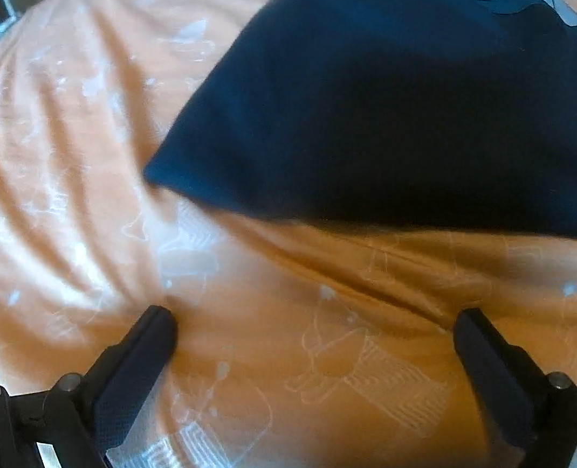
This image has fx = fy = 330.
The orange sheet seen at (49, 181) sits 135 millimetres from the camera.
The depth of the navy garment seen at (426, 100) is 129 millimetres.
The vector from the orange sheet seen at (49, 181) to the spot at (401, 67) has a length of 184 millimetres.
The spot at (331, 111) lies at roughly 130 millimetres from the camera.
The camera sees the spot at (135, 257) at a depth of 116 millimetres.
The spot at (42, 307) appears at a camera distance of 107 millimetres.
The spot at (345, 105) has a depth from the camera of 131 millimetres.
